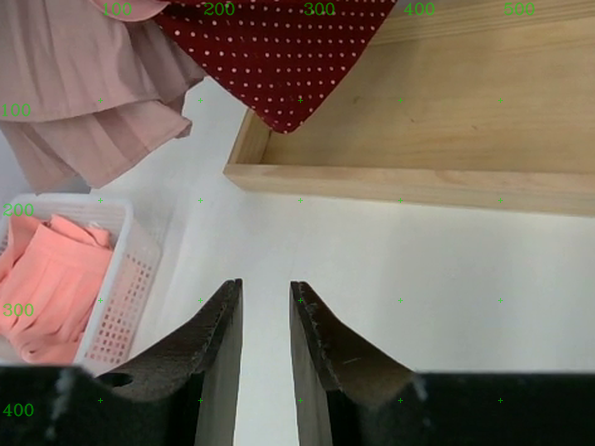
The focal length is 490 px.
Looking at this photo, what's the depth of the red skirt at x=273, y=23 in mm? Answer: I'd estimate 419 mm.
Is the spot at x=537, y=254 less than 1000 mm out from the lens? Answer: yes
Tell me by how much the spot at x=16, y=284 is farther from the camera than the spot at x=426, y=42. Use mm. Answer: The spot at x=16, y=284 is farther by 115 mm.
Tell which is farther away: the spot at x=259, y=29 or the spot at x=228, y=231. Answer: the spot at x=228, y=231
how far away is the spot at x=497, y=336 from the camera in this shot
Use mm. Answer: Roughly 452 mm.
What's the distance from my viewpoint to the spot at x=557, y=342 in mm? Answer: It's about 428 mm away.
